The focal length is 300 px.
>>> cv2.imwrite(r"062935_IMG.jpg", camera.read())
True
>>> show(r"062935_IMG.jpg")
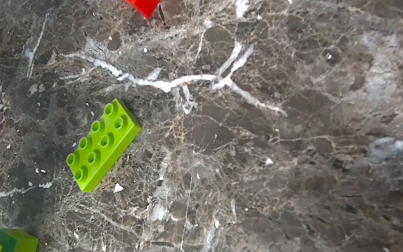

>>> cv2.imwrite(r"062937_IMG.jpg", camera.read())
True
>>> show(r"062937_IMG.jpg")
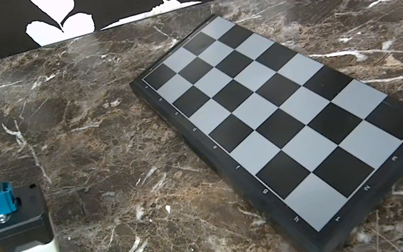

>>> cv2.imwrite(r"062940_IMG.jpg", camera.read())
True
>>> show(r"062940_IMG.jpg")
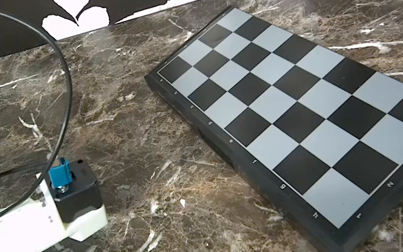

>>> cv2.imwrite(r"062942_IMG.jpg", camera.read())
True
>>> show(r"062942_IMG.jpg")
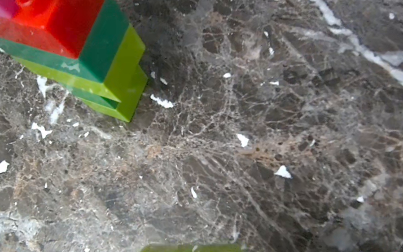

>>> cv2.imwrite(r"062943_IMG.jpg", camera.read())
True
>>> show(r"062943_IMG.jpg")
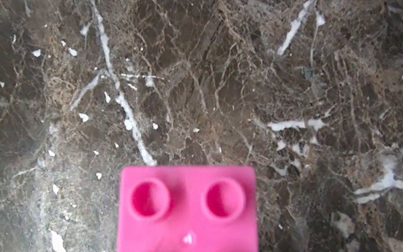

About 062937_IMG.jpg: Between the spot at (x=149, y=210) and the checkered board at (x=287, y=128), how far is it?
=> 15.2 cm
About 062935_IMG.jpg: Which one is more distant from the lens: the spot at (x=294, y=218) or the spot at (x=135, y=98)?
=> The spot at (x=135, y=98)
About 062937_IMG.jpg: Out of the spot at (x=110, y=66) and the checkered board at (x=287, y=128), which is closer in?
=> The checkered board at (x=287, y=128)
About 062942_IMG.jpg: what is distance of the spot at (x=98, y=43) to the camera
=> 13.2 cm
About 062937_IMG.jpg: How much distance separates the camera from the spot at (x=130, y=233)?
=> 28.8 cm
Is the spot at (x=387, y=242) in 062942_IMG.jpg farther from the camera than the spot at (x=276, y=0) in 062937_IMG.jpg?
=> No
